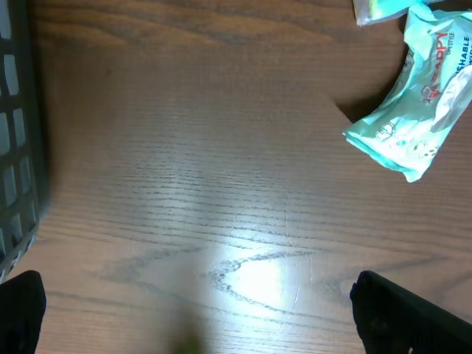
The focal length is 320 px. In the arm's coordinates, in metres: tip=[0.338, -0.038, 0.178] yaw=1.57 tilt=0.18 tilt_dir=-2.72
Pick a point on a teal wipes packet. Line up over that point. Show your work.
Teal wipes packet: pixel (455, 40)
Spot straight below the gripper: (210, 153)
Error right in the image ≈ 0.152 m
Error up in the image ≈ 0.086 m
Image right, in the arm's axes = (cos(yaw), sin(yaw)) = (cos(1.57), sin(1.57)) = (0.001, 1.000)
Image up, in the arm's axes = (-sin(yaw), cos(yaw)) = (-1.000, 0.001)
Move = error right × image right + error up × image up = 0.152 × (0.001, 1.000) + 0.086 × (-1.000, 0.001) = (-0.086, 0.152) m
Goal = tip + move = (0.338, -0.038) + (-0.086, 0.152) = (0.252, 0.114) m
Length of the move = √((-0.086)² + 0.152²) = 0.175 m
Lined up already (within 0.02 m)? 0.175 ≥ 0.02, so no
